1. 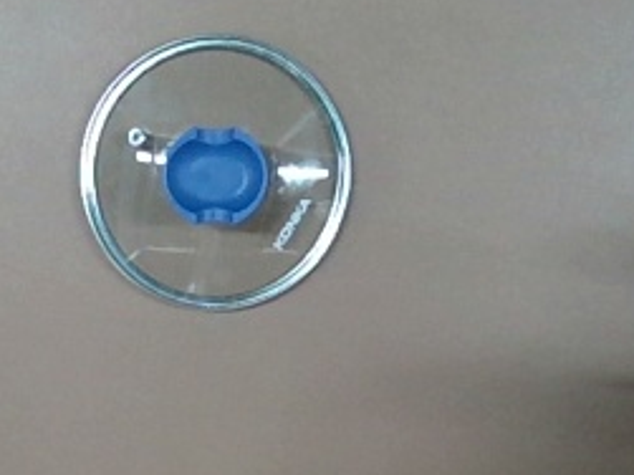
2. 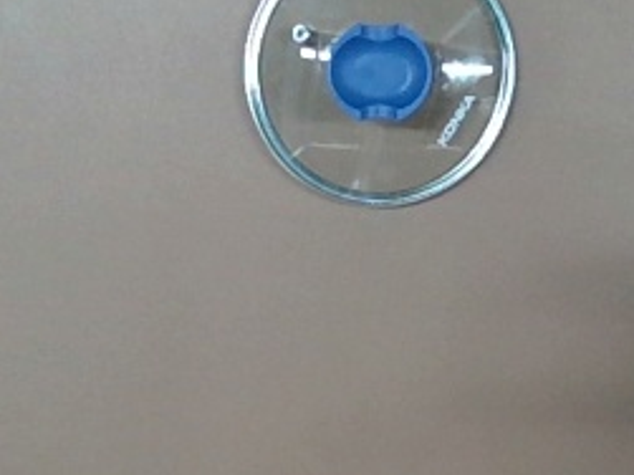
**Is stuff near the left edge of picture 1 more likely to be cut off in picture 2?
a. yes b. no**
b.

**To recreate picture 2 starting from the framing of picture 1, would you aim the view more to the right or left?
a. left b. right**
a.

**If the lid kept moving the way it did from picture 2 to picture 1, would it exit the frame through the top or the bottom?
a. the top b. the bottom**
b.

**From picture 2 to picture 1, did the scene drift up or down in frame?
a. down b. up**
a.

